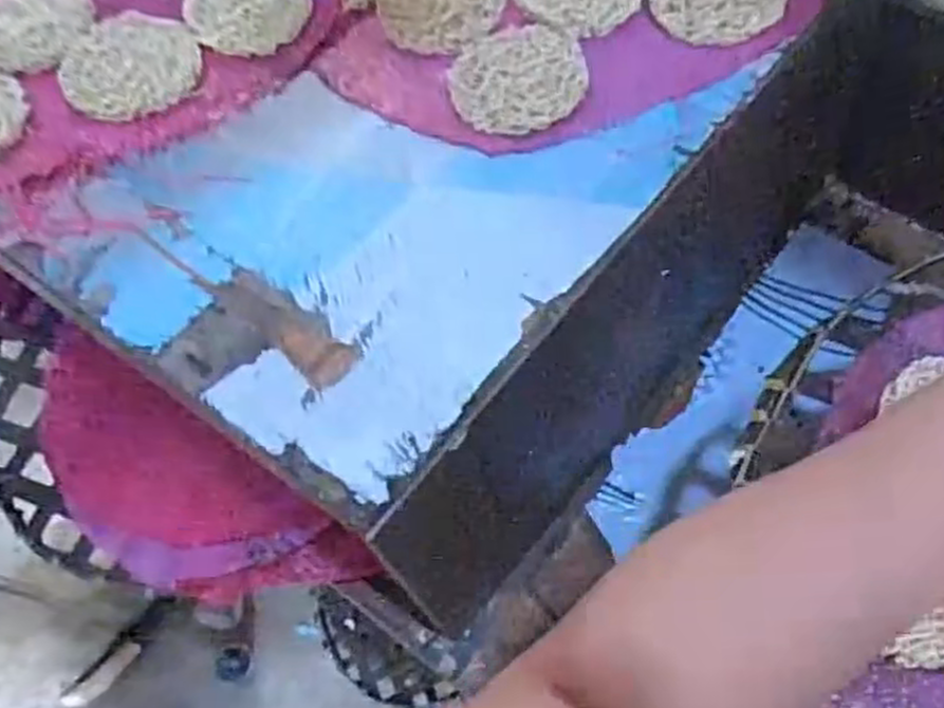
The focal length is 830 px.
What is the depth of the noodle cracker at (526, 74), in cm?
47.9
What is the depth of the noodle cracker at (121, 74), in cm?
49.6
